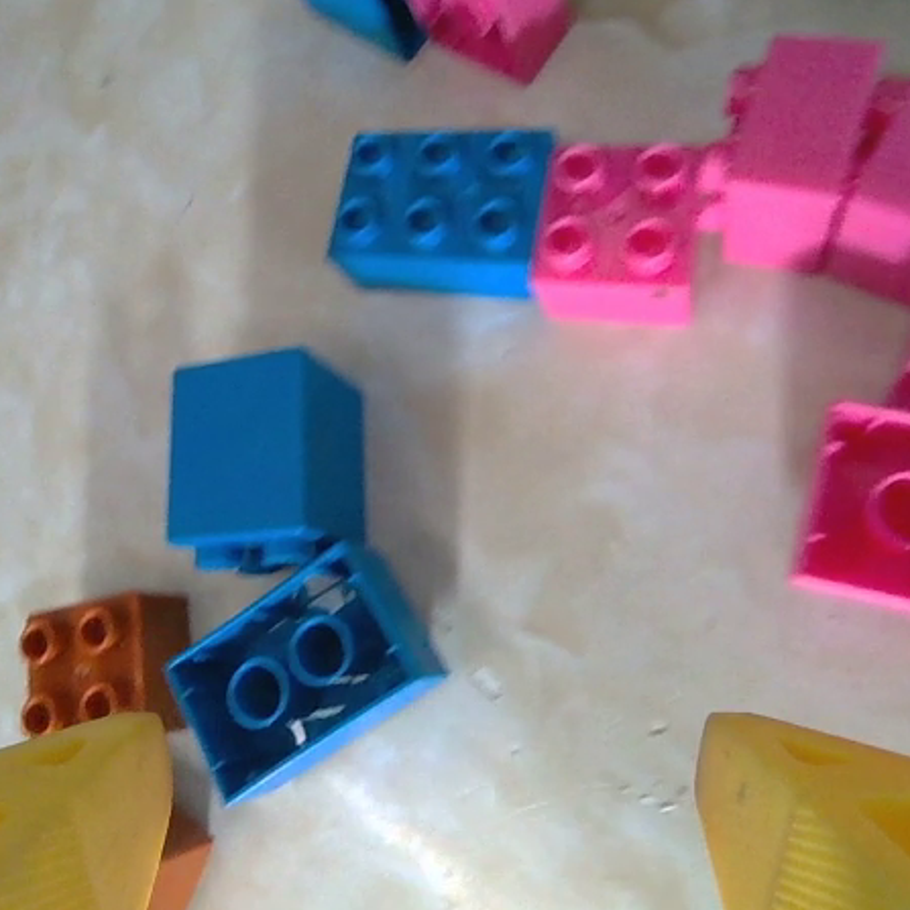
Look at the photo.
Which piece, right or left, would the orange-brown lego near 96,656 land in if the picture were sliced top to bottom at a point between the blue brick near 436,214 and the orange-brown lego near 96,656? Answer: Left
Looking at a see-through print of this image from behind, is the orange-brown lego near 96,656 to the left or right of the blue brick near 436,214? Answer: Right
